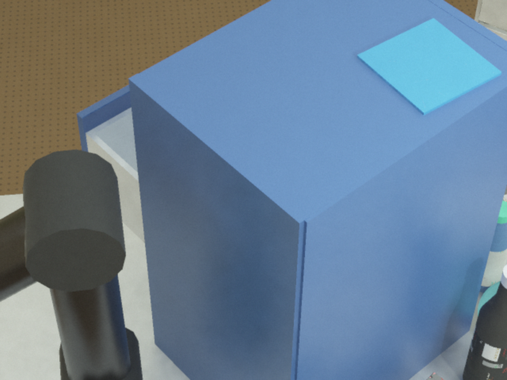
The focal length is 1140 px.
The tile located at <428, 66> to the point at <131, 323>, how far?
Answer: 61 cm.
Estimate the depth separation of the point at <181, 43> relative to the point at <195, 190>.
Answer: 210 cm.
How far does the tile located at <428, 66> lie from the point of view of this shot?
Answer: 121 cm.
I'm wondering how far the point at <181, 43> is from the point at <280, 37>.
Answer: 209 cm.
